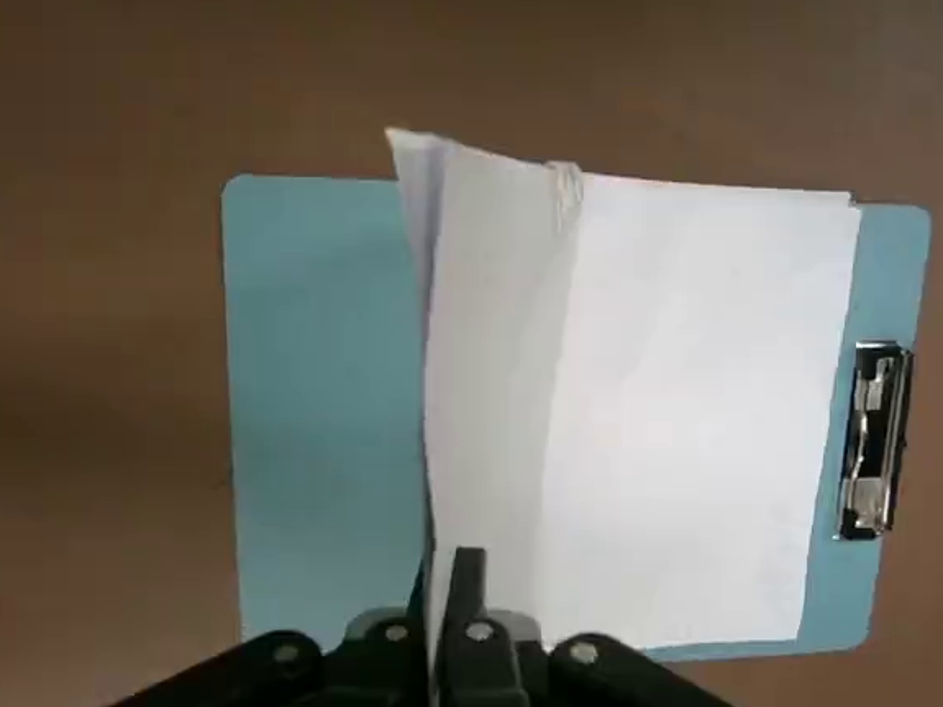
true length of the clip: 3.9 inches.
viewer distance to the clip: 11.9 inches.
